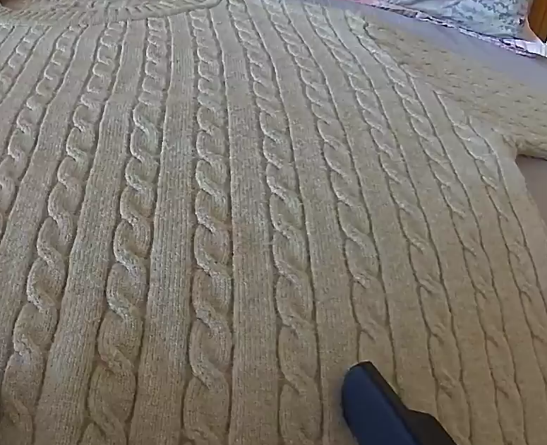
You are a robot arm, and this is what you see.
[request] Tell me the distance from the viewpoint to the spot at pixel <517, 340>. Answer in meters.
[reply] around 0.126 m
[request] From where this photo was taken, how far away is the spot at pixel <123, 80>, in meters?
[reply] around 0.191 m
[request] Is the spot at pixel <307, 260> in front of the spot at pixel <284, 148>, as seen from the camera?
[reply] yep
